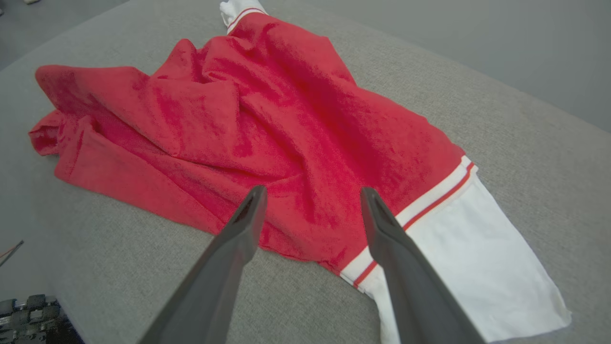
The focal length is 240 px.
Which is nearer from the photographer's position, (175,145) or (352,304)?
(352,304)

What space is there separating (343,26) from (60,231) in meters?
0.41

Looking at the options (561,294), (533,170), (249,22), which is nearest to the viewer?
(561,294)

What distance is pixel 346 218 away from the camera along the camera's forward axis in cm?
17.2

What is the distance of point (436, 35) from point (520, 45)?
6.07 inches

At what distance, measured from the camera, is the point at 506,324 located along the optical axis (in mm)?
153

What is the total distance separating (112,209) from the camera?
0.21 m

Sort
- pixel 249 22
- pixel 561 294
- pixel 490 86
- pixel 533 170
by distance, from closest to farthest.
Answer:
pixel 561 294 → pixel 533 170 → pixel 249 22 → pixel 490 86

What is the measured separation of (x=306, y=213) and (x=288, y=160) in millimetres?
54

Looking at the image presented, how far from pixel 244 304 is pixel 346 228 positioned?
91 mm

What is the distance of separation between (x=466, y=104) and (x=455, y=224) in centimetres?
15.7

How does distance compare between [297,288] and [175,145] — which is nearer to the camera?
[297,288]

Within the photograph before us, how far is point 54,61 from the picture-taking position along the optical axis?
0.32m

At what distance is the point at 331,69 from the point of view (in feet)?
0.68

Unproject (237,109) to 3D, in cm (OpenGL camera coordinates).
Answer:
(-6.3, 5.8, -22.0)

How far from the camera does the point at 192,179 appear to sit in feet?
0.66

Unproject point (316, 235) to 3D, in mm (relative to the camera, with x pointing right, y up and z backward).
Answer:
(9, -46, -167)

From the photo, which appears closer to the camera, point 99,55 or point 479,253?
point 479,253

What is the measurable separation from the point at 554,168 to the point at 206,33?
442 millimetres

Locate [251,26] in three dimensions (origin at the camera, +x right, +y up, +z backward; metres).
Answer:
(-0.058, 0.158, -0.251)

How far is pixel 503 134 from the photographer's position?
0.24 metres

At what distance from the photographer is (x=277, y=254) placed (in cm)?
17.9

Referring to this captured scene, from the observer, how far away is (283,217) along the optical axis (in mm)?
173
